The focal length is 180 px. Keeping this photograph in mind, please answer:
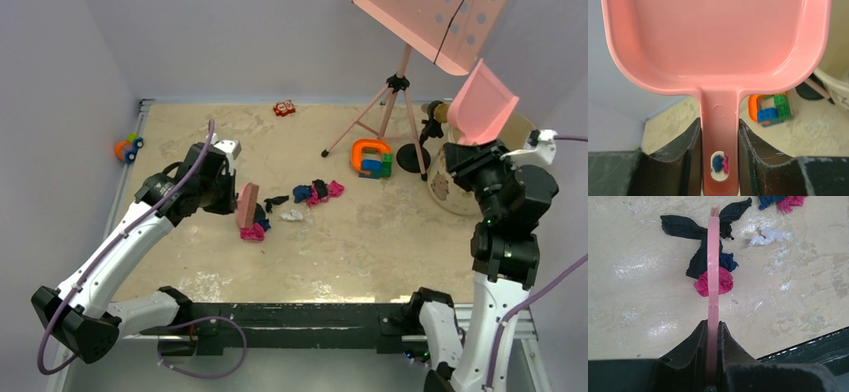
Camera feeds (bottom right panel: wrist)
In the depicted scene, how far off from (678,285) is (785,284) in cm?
21.7

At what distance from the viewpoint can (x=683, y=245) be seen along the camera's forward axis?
32.0 cm

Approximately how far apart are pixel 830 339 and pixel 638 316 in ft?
1.386

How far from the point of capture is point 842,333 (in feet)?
1.314

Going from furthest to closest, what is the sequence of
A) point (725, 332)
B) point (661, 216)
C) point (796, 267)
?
1. point (796, 267)
2. point (661, 216)
3. point (725, 332)

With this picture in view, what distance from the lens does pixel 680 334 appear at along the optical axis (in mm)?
349

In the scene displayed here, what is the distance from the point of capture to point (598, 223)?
0.295 metres

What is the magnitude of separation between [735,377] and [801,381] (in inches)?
0.46

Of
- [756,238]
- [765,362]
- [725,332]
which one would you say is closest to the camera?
[725,332]

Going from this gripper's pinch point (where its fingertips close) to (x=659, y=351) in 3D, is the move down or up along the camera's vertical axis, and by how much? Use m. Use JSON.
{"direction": "down", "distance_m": 0.090}

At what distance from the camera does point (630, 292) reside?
0.322 meters

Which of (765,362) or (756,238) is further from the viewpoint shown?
(765,362)

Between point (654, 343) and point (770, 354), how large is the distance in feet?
0.814

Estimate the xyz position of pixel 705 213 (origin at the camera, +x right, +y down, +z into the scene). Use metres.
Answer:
(-0.022, -0.144, 0.315)

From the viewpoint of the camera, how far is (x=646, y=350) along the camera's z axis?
0.346 meters

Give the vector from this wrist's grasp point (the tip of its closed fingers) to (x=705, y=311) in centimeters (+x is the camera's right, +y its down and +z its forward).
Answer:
(-2.1, 0.8, 20.0)

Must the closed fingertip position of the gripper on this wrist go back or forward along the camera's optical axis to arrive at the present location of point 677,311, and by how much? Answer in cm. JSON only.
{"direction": "forward", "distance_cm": 19.2}

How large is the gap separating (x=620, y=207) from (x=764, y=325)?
1.134 feet

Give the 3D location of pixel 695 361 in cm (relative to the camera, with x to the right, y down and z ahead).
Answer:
(-0.9, 2.7, 7.1)

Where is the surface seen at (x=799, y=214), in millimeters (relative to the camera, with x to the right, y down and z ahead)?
(160, -155, 338)

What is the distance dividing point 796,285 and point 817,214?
0.146 metres

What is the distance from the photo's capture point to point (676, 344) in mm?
353

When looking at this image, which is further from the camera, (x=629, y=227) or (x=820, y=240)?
(x=820, y=240)

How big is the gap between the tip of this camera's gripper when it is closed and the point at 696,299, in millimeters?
197

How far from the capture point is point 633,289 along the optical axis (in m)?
0.322

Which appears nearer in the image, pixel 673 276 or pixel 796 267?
pixel 673 276

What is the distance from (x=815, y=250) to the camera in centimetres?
35.6
